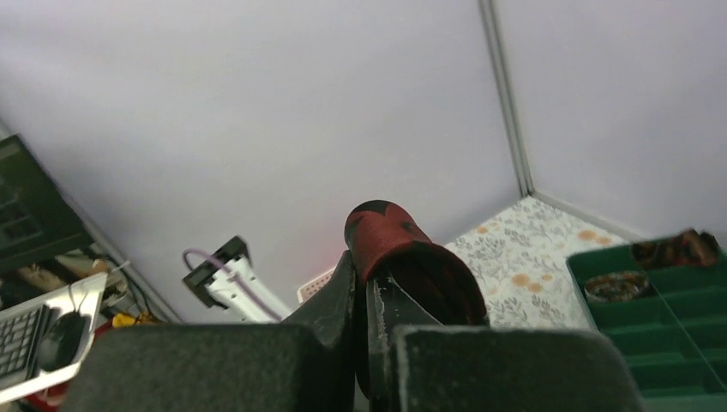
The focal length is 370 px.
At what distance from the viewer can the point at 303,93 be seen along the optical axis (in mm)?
820

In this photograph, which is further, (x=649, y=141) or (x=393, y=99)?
(x=393, y=99)

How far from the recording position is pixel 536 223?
0.970 m

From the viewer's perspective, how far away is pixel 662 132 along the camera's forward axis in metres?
0.656

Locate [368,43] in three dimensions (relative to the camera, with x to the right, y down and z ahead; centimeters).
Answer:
(0.3, -37.3, 82.6)

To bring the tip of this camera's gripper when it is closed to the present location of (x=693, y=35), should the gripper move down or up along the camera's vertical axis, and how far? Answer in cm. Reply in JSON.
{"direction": "up", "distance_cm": 27.6}

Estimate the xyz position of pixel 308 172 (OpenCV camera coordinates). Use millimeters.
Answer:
(-141, -92, 891)

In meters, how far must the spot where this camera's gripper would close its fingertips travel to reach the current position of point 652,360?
0.672

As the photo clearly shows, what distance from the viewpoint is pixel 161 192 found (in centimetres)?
79.9

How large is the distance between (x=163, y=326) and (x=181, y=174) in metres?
0.860

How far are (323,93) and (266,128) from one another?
151mm

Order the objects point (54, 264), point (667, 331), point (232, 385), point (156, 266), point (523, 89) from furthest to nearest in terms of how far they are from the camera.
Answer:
point (523, 89) → point (156, 266) → point (54, 264) → point (667, 331) → point (232, 385)

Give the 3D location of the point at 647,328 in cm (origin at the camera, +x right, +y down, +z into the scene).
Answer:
(44.3, 18.6, 57.8)

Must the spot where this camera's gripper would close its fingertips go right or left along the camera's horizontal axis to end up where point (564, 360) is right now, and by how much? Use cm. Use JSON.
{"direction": "right", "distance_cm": 1.8}

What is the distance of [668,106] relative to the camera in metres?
0.623

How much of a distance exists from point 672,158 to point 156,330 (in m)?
0.857

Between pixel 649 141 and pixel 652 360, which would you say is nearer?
pixel 652 360

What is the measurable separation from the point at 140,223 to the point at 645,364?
96.7 centimetres

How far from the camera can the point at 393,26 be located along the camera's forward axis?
831mm

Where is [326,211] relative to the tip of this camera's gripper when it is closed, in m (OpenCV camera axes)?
(-0.103, -0.015, 0.796)

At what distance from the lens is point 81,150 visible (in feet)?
2.376

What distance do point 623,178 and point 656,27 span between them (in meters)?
0.313

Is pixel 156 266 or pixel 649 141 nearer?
pixel 649 141

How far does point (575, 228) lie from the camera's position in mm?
905

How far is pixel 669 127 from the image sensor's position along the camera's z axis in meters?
0.639

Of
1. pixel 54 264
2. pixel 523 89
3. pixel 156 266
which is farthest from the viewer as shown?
pixel 523 89

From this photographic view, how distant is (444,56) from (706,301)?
2.306 feet
